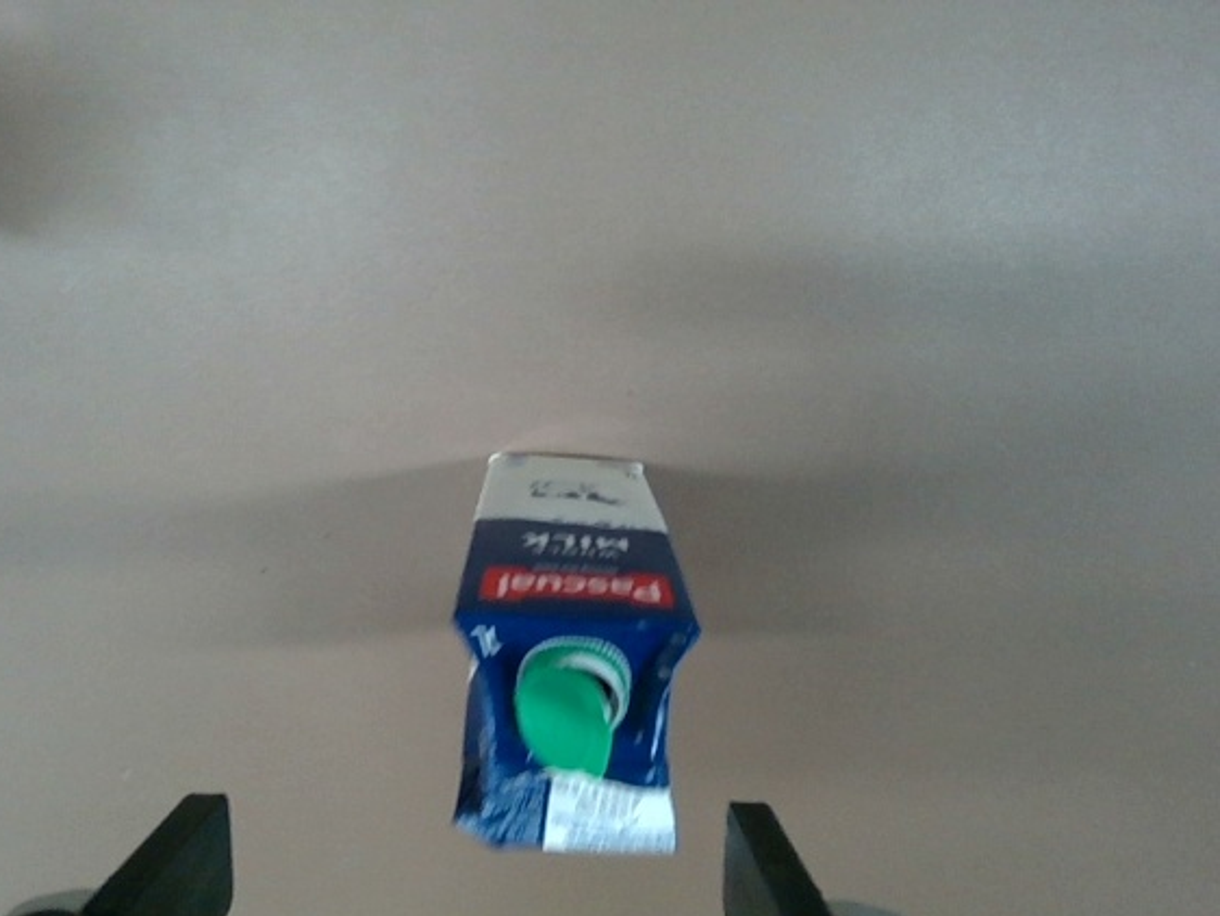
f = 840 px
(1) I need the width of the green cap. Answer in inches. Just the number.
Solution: 1.2
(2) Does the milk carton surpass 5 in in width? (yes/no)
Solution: No.
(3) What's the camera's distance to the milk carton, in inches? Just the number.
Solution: 9.3
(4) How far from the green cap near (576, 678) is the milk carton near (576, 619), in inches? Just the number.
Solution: 0.7
